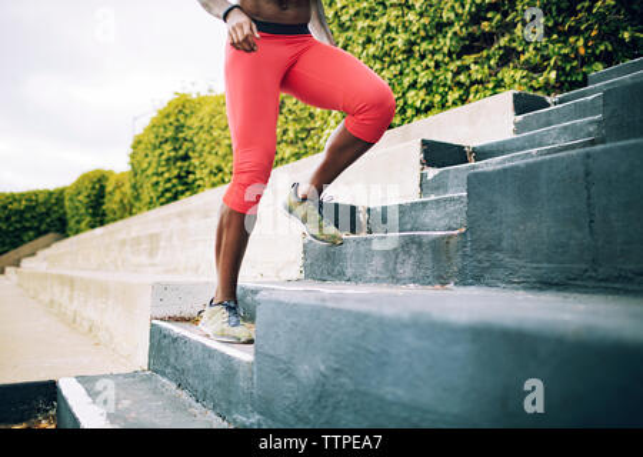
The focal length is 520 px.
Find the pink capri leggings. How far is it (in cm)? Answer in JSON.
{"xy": [302, 82], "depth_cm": 176.2}
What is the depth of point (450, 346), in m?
0.92
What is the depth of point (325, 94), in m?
1.77
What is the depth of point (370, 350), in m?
1.00
